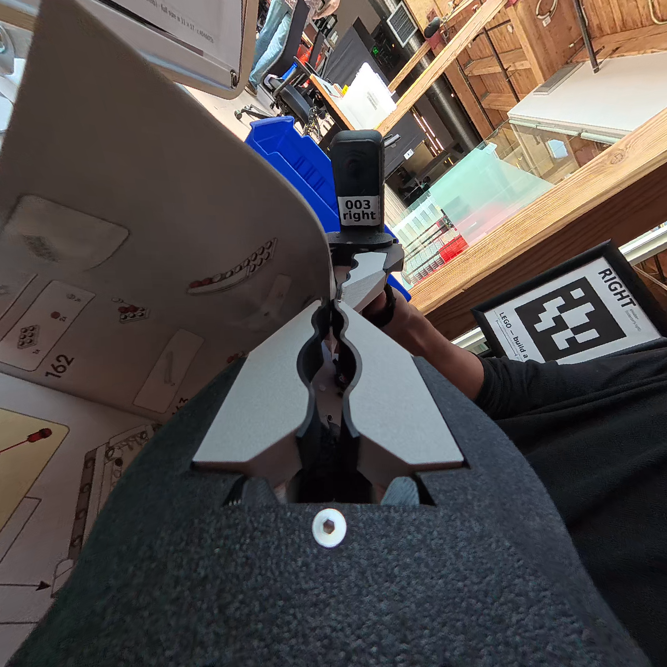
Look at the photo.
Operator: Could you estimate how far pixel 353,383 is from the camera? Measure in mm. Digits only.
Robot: 86
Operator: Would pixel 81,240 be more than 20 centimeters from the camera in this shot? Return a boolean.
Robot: False
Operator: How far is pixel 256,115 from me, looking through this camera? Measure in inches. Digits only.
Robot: 109.6
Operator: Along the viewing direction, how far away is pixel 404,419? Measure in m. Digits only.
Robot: 0.075
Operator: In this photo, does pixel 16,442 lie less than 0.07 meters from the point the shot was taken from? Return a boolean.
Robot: False
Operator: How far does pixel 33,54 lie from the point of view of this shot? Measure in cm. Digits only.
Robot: 7.1
